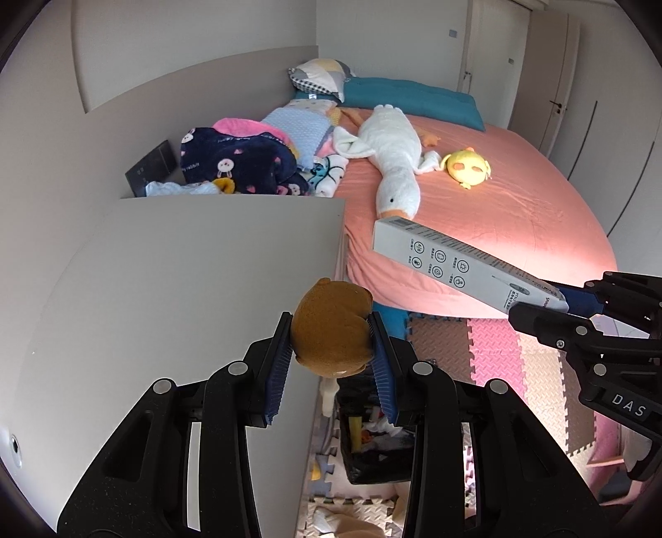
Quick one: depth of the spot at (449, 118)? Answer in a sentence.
The spot at (449, 118) sits about 146.8 centimetres away.

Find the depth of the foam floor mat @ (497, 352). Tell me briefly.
About 91.4 centimetres from the camera.

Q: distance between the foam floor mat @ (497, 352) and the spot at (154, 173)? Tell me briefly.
Just about 139.1 centimetres.

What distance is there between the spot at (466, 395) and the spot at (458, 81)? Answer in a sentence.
I'd say 314.8 centimetres.

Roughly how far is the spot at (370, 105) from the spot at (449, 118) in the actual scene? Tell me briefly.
Approximately 58.2 centimetres.

